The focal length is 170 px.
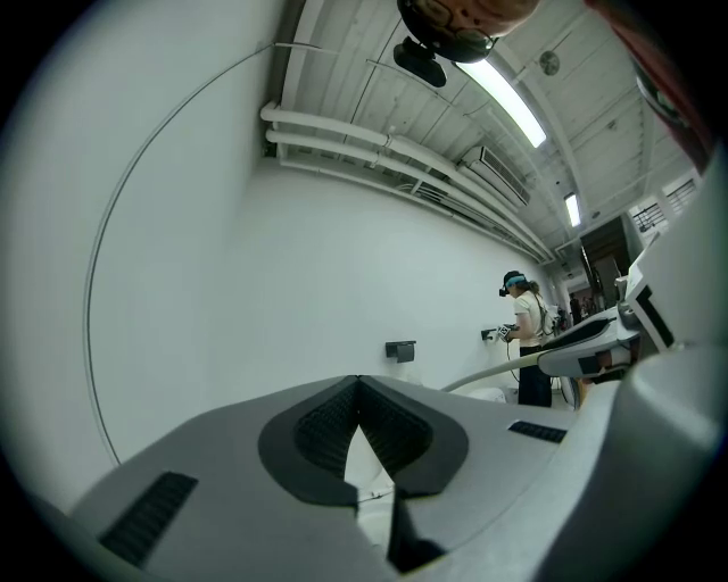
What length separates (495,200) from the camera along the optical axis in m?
1.680

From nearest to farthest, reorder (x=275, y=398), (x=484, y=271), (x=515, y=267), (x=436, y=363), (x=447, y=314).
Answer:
(x=275, y=398)
(x=436, y=363)
(x=447, y=314)
(x=484, y=271)
(x=515, y=267)

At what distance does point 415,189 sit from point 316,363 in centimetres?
184.9

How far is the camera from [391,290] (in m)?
1.247

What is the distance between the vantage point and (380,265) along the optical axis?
1287mm

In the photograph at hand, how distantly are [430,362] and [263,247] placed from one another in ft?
4.607

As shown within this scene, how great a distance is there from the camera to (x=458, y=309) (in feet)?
4.837

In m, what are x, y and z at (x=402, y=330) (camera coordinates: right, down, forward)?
(0.273, 0.275, 1.169)

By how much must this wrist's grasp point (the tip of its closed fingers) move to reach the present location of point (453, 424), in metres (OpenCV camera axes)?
(0.027, -0.001, -0.058)

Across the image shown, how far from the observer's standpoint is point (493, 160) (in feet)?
4.294

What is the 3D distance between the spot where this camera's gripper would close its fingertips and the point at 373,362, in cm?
99.1

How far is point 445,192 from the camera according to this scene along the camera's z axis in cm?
175.9

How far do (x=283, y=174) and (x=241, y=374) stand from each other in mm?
1537

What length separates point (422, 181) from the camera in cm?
157.9

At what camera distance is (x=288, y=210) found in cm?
114.1

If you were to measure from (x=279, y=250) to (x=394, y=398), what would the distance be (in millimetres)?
1136

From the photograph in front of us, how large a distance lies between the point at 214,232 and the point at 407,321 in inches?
51.96

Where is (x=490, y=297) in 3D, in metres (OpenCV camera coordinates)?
(1.532, 0.074, 1.783)

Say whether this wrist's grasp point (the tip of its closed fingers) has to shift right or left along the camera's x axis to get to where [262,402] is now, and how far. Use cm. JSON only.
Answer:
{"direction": "left", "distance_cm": 5.7}

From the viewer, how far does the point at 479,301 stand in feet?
5.423

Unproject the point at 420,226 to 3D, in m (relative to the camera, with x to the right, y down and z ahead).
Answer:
(0.591, -0.667, 1.665)

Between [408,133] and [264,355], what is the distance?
2192 mm

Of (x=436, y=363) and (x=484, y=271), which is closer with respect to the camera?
(x=436, y=363)

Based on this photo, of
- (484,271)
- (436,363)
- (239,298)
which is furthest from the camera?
(484,271)

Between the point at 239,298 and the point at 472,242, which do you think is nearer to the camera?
the point at 239,298

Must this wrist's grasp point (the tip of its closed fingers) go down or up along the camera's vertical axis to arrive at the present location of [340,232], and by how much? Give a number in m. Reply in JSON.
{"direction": "up", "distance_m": 0.497}

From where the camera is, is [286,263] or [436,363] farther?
[436,363]
